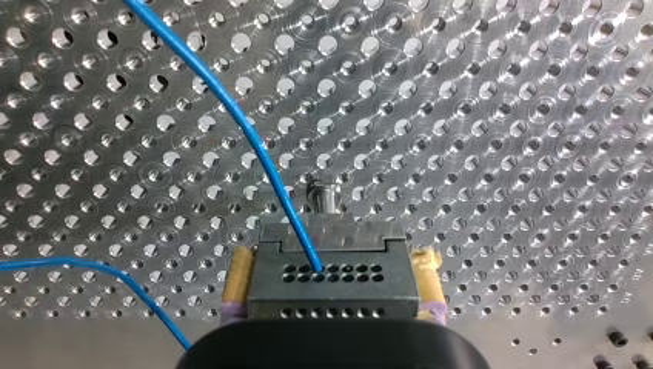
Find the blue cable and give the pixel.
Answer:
(237, 113)

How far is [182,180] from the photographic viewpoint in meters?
0.249

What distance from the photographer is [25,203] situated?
253 mm

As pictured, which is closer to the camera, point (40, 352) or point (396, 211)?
point (396, 211)

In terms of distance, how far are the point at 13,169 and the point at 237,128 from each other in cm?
12.1

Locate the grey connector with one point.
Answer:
[339, 245]

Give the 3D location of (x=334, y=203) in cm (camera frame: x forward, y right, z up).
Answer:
(24.7, 0.4, -0.3)

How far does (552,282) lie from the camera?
0.970 ft

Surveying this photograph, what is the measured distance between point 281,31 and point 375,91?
0.053 meters

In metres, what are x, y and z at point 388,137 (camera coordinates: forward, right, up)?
(0.240, 0.031, 0.031)

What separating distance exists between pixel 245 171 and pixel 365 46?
89 millimetres

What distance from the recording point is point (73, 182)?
247 mm

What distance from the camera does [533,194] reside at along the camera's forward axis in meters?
0.261

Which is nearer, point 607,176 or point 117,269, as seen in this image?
point 607,176

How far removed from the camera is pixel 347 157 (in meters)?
0.245

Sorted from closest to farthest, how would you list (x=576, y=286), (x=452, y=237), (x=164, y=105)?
(x=164, y=105) < (x=452, y=237) < (x=576, y=286)

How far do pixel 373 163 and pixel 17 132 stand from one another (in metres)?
0.180

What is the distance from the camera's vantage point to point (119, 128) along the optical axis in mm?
233

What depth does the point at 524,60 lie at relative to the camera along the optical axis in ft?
0.730
